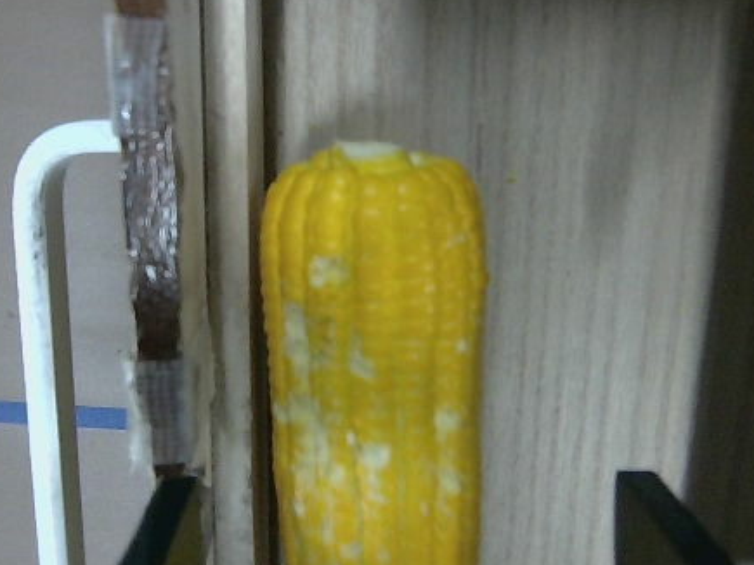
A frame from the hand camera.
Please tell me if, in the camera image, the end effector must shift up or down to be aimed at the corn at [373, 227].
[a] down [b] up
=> b
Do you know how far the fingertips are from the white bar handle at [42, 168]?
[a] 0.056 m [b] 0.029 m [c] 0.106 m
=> c
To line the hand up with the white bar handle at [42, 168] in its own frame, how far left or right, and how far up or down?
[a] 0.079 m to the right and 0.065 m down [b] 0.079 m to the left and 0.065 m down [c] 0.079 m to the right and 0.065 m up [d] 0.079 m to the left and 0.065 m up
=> d
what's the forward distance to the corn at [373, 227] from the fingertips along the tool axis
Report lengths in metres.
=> 0.014 m
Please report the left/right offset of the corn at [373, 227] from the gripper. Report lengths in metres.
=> 0.006 m to the left
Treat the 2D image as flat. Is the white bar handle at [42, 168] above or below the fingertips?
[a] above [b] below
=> a
